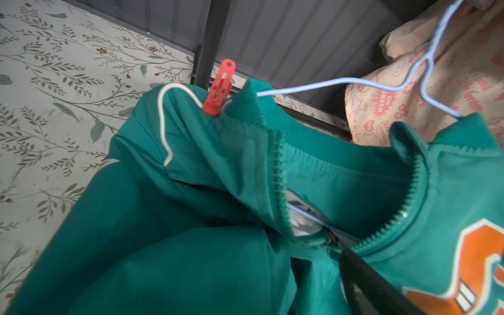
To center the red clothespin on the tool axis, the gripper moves 2.4 cm to the left and 7.1 cm up.
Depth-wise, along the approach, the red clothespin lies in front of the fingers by 8.7 cm.
